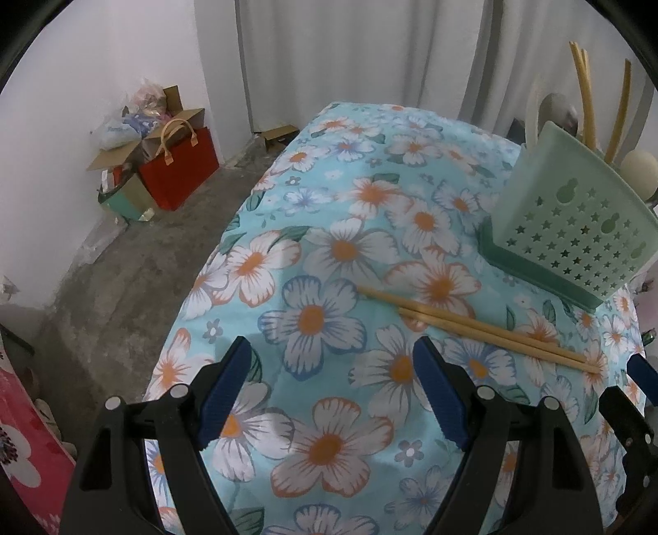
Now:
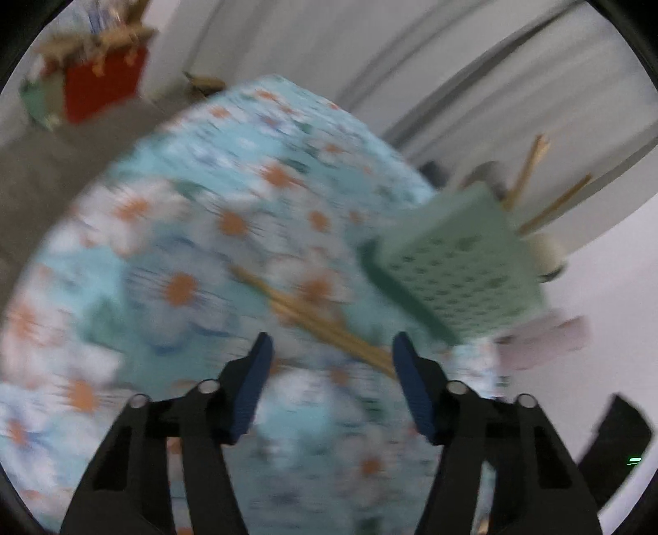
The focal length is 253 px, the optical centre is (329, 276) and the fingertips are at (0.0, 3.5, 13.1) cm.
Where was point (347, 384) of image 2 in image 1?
[487, 375]
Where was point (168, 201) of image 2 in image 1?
[279, 248]
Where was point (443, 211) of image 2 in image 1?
[532, 167]
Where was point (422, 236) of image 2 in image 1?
[523, 201]
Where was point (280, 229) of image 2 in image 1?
[390, 240]
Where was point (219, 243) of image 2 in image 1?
[336, 270]
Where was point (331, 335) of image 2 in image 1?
[463, 329]
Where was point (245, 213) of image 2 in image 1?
[352, 237]
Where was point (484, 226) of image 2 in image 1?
[573, 168]
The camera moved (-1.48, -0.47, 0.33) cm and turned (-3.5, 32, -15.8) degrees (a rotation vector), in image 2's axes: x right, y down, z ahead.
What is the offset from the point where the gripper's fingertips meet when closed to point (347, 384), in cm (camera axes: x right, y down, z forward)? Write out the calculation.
In image 1: (487, 375)
Lens distortion: too large to triangulate
Depth ~ 16.9 cm
Right of the camera ~ 1.3 cm
Down from the camera ~ 7.7 cm
From the fingertips = (right, down, depth) - fingertips = (1.3, 7.7, 16.9) - (0.0, 3.5, 13.1) = (1.3, 4.2, 3.8) cm
Would closing now pinch that exact spot? no
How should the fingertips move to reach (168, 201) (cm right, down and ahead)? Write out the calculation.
In image 1: (279, 248)
Lens distortion: too large to triangulate
Depth ~ 12.9 cm
Right of the camera ~ -10.0 cm
Down from the camera ~ -4.7 cm
From the fingertips = (right, down, depth) - fingertips = (-10.0, -4.7, 12.9) - (0.0, 3.5, 13.1) = (-10.0, -8.2, -0.2) cm
Would closing now pinch that exact spot? no
